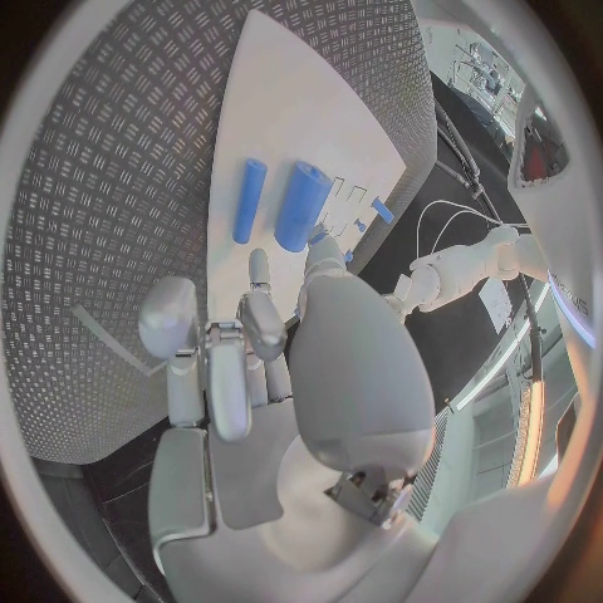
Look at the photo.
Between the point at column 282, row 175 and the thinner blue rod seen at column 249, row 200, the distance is 4.0 centimetres.
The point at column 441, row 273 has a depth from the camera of 32.3 centimetres.
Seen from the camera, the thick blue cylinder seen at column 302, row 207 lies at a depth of 12.9 centimetres.
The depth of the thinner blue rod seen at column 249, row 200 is 10.2 centimetres.
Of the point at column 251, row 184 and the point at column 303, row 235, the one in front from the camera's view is the point at column 251, row 184.
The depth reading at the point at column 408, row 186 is 40.2 centimetres.
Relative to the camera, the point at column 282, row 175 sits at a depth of 12.3 centimetres.
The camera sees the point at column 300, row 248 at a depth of 15.8 centimetres.
